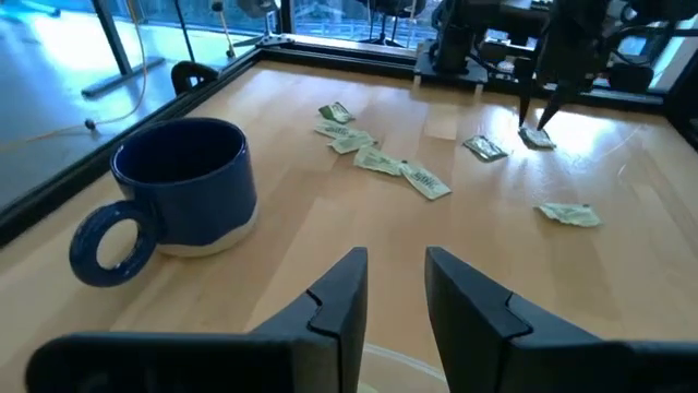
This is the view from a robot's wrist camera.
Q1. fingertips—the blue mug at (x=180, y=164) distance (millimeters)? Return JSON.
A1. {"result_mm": 300}

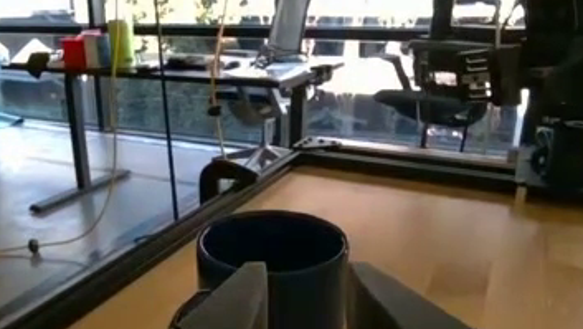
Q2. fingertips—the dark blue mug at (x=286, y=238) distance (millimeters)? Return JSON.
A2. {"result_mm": 320}

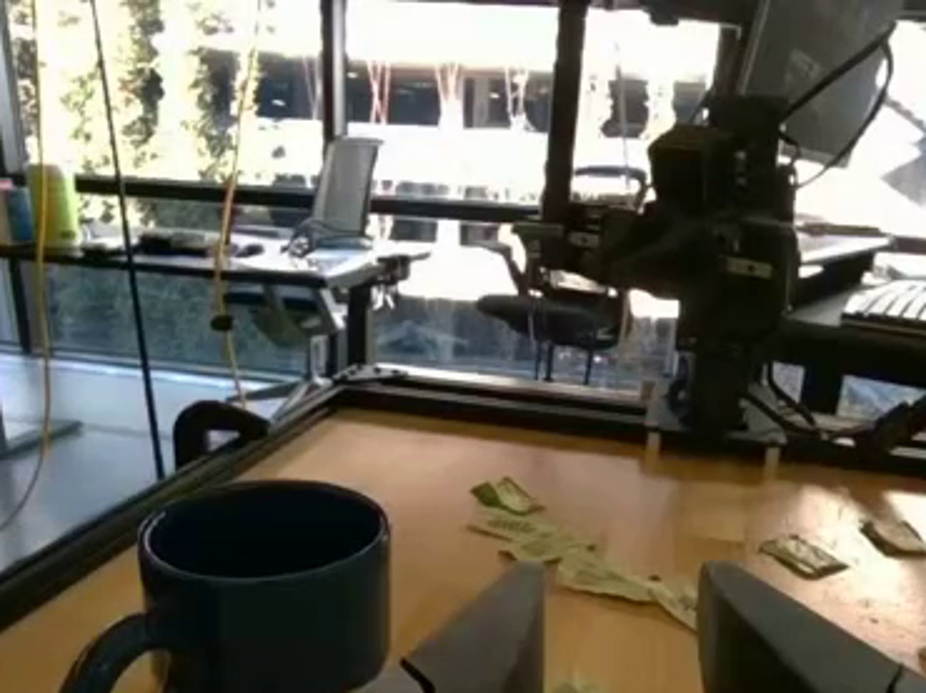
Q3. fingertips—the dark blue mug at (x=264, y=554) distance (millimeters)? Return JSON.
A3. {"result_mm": 335}

